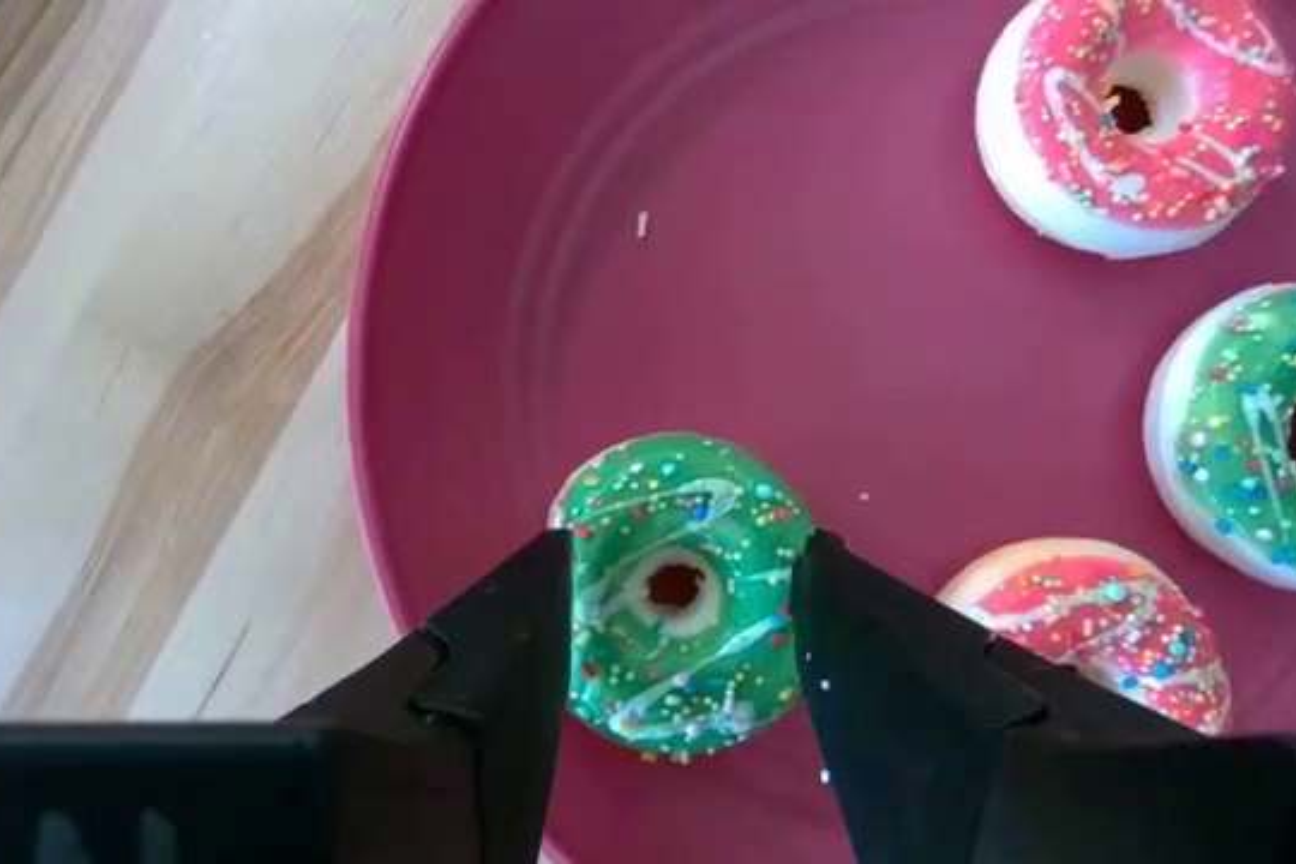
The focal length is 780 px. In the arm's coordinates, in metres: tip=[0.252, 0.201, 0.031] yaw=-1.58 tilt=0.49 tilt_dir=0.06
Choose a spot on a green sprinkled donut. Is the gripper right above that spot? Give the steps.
Green sprinkled donut: pixel (1268, 404)
Where the gripper would land: (693, 572)
Gap right in the picture ≈ 0.090 m
Gap up in the picture ≈ 0.025 m
Picture right, in the arm's axes = (cos(yaw), sin(yaw)) = (cos(-1.58), sin(-1.58)) = (-0.009, -1.000)
Picture up, in the arm's axes = (-sin(yaw), cos(yaw)) = (1.000, -0.009)
Move = gap right * picture right + gap up * picture up = 0.090 * (-0.009, -1.000) + 0.025 * (1.000, -0.009) = (0.024, -0.090) m
Target = tip + move = (0.252, 0.201) + (0.024, -0.090) = (0.276, 0.111) m
Length of the move = sqrt(0.024^2 + (-0.090)^2) = 0.093 m
Lined up (within 0.02 m)? 0.093 >= 0.02, so no
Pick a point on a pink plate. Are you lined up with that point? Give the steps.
Pink plate: pixel (836, 320)
Where the gripper would land: (693, 572)
Gap right in the picture ≈ 0.027 m
Gap up in the picture ≈ 0.043 m
Picture right, in the arm's axes = (cos(yaw), sin(yaw)) = (cos(-1.58), sin(-1.58)) = (-0.009, -1.000)
Picture up, in the arm's axes = (-sin(yaw), cos(yaw)) = (1.000, -0.009)
Move = gap right * picture right + gap up * picture up = 0.027 * (-0.009, -1.000) + 0.043 * (1.000, -0.009) = (0.043, -0.027) m
Target = tip + move = (0.252, 0.201) + (0.043, -0.027) = (0.295, 0.174) m
Length of the move = sqrt(0.043^2 + (-0.027)^2) = 0.051 m
Lined up (within 0.02 m)? 0.051 >= 0.02, so no
